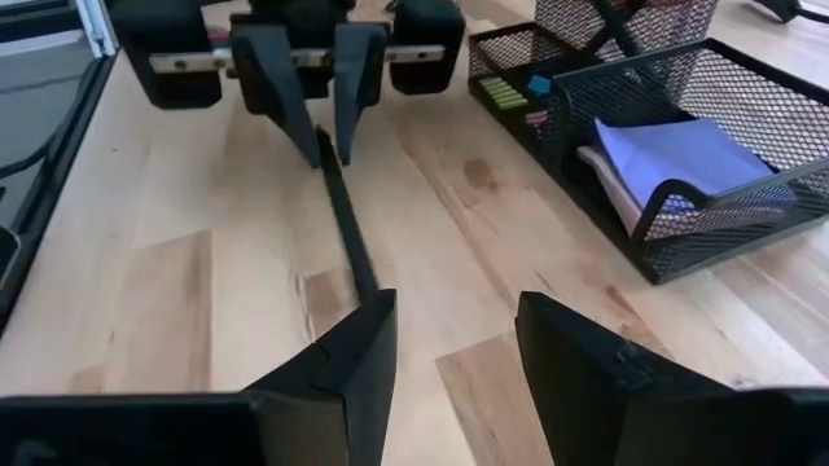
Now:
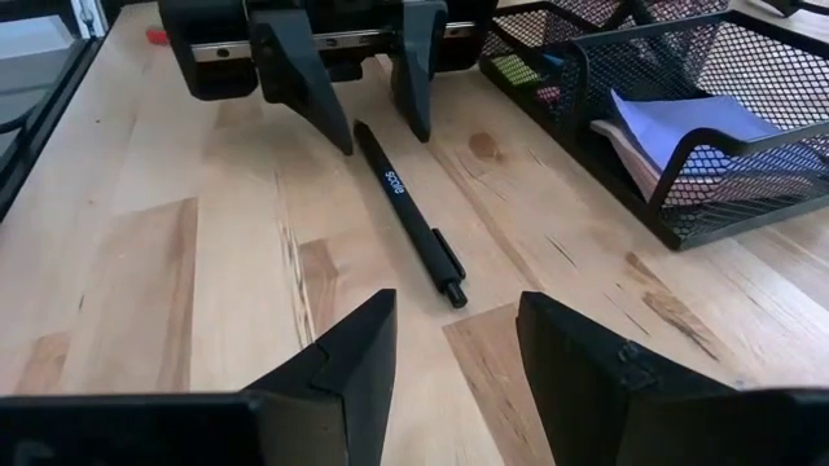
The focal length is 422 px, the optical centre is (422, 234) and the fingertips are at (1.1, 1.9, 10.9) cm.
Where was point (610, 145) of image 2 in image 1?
[595, 174]
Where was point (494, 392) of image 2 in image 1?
[479, 423]
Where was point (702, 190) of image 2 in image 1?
[682, 223]
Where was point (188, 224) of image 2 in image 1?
[204, 258]
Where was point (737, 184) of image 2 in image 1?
[715, 216]
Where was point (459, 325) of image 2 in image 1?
[450, 358]
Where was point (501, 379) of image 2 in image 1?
[487, 411]
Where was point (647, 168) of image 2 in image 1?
[628, 203]
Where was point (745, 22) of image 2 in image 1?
[724, 51]
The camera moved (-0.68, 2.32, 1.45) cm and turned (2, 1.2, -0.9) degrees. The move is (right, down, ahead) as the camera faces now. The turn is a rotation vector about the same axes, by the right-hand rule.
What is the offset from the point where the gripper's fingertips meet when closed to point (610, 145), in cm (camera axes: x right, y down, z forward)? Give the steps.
In image 1: (595, 174)
Lens distortion: small
Corrected for the turn = (595, 174) rotated by (-2, -1.2, 0.9) degrees = (585, 192)
Parallax in y = 192 - 145 = 47 px
Pixels from centre = 192 - 234 = -42 px
Depth = (focal length · move down - pixels from centre · move ahead) / parallax = (422 · 2.32 - (-42) · 1.45) / 47 = (979.04 - (-60.9)) / 47 = 1039.94 / 47 = 22.1 cm
Right of the camera = (x - centre x) · depth / focal length = (610 - 422) · 22.1 / 422 = 9.8 cm
Down from the camera = (y - centre y) · depth / focal length = (145 - 234) · 22.1 / 422 = -4.7 cm
From the fingertips = (right, down, depth) - fingertips = (9.8, -4.7, 22.1) - (1.1, 1.9, 10.9) = (8.7, -6.6, 11.2) cm
Between the fingers? no
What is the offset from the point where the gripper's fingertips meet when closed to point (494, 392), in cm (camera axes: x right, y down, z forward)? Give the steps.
In image 1: (479, 423)
Lens distortion: small
Corrected for the turn = (479, 423) rotated by (-2, -1.2, 0.9) degrees = (468, 441)
Parallax in y = 441 - 392 = 49 px
Pixels from centre = 441 - 234 = 207 px
Depth = (focal length · move down - pixels from centre · move ahead) / parallax = (422 · 2.32 - 207 · 1.45) / 49 = (979.04 - 300.15) / 49 = 678.89 / 49 = 13.9 cm
Right of the camera = (x - centre x) · depth / focal length = (494 - 422) · 13.9 / 422 = 2.4 cm
Down from the camera = (y - centre y) · depth / focal length = (392 - 234) · 13.9 / 422 = 5.2 cm
From the fingertips = (right, down, depth) - fingertips = (2.4, 5.2, 13.9) - (1.1, 1.9, 10.9) = (1.3, 3.3, 3.0) cm
Between the fingers? no
